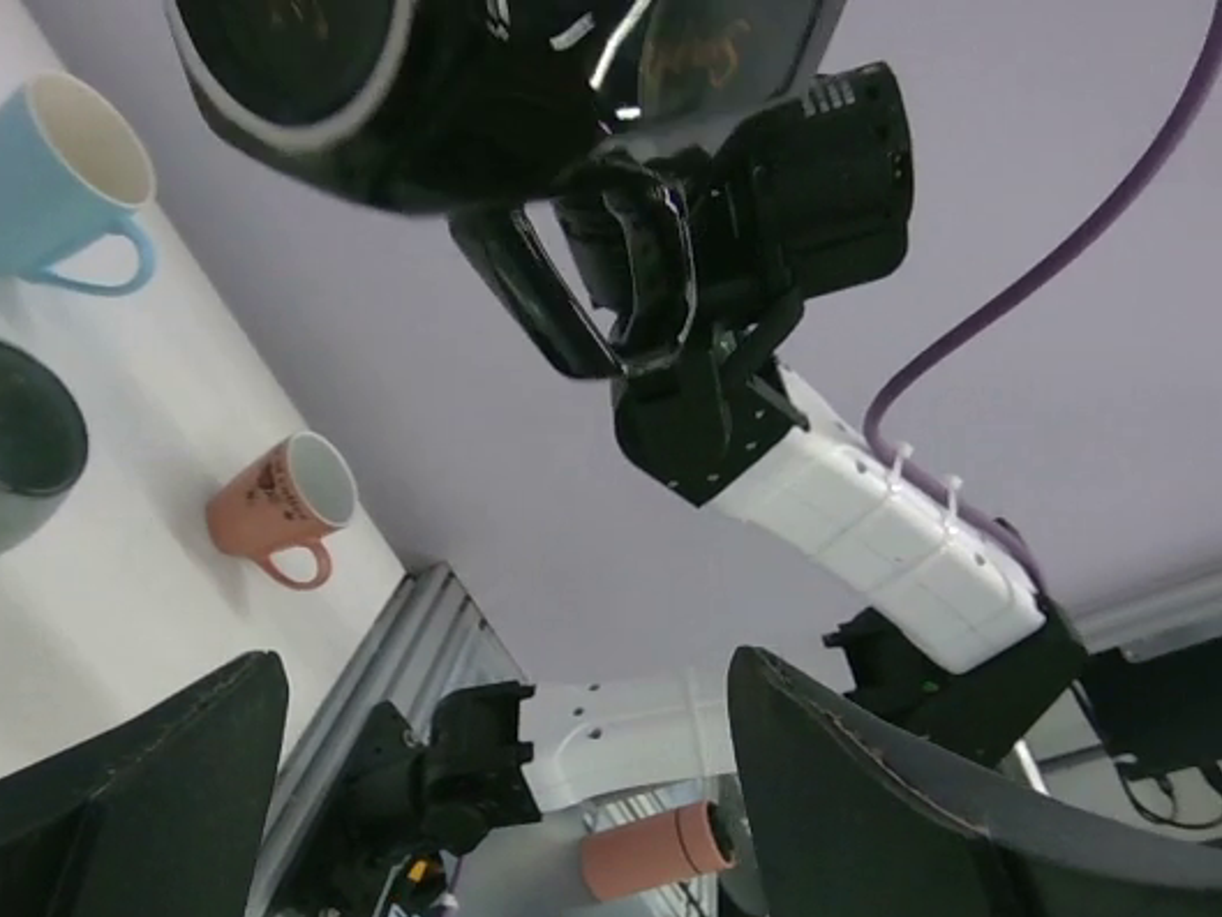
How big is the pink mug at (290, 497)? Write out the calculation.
Physical size: about 9.6 cm
Opposite edges: (257, 562), (322, 437)
Size in pixels = sqrt((322 - 257)^2 + (562 - 437)^2) = 141 px
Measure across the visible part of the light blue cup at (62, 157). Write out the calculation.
Physical size: about 11.6 cm
Opposite edges: (37, 280), (79, 81)
Size in pixels = sqrt((79 - 37)^2 + (280 - 81)^2) = 203 px
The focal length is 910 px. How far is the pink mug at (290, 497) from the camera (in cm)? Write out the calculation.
Depth = focal length * physical size / size in pixels = 910 * 9.6 / 141 = 62.0 cm
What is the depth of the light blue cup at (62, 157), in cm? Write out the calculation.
Depth = focal length * physical size / size in pixels = 910 * 11.6 / 203 = 52.0 cm
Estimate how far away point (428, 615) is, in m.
0.81
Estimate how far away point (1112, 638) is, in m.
0.77
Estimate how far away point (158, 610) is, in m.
0.54
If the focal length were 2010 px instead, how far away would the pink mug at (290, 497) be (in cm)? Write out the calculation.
Depth = focal length * physical size / size in pixels = 2010 * 9.6 / 141 = 136.9 cm
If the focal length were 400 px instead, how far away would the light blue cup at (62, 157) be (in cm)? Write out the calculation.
Depth = focal length * physical size / size in pixels = 400 * 11.6 / 203 = 22.9 cm
